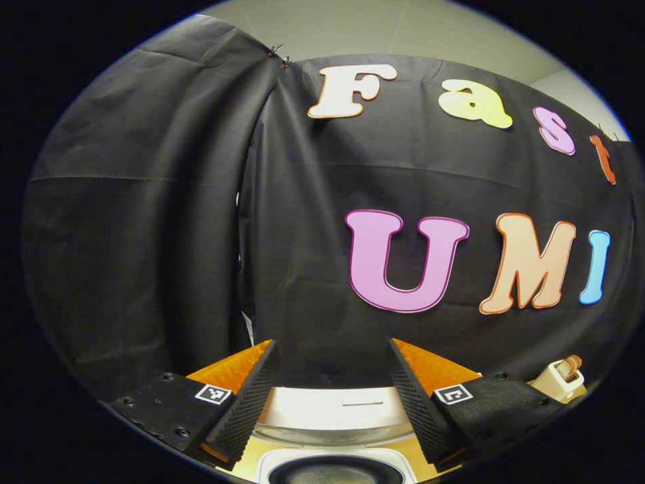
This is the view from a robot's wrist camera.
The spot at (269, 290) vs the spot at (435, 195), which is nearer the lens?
the spot at (435, 195)
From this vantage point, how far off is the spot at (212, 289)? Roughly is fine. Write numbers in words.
four hundred sixty-one millimetres
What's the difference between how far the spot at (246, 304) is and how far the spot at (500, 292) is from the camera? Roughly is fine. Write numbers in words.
one hundred sixty-six millimetres
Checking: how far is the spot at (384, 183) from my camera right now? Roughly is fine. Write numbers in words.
four hundred ninety-four millimetres
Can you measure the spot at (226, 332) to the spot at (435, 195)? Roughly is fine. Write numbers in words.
six hundred fifty-five millimetres
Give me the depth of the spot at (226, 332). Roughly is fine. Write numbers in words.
four hundred eighty-three millimetres
